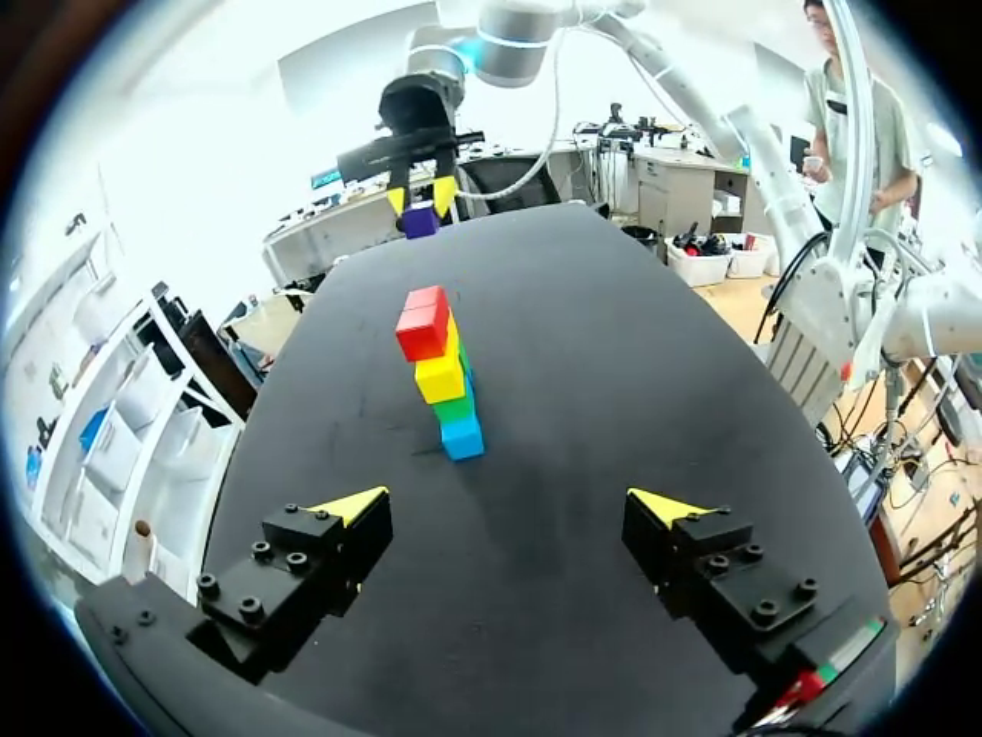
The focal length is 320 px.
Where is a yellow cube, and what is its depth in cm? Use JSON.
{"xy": [438, 375], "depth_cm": 23.1}
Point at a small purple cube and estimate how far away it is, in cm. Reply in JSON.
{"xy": [421, 221], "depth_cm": 27.5}
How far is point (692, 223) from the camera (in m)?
1.685
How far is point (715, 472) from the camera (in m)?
0.222
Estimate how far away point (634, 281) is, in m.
0.443
